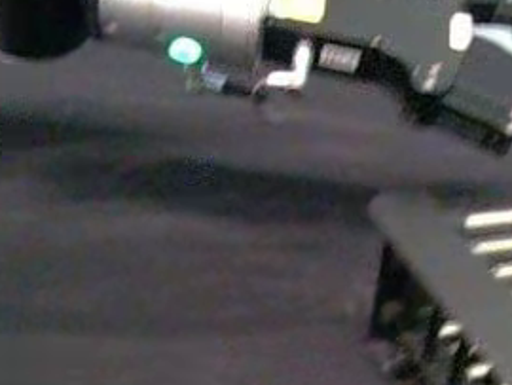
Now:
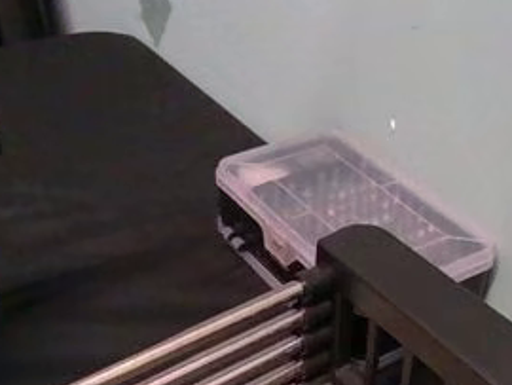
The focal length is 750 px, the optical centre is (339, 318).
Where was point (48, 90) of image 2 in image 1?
hidden
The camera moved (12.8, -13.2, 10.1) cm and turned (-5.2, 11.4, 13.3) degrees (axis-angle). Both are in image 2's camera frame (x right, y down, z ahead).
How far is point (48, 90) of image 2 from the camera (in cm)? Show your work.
In image 1: hidden, so can't triangulate
Estimated depth ≈ 63.0 cm
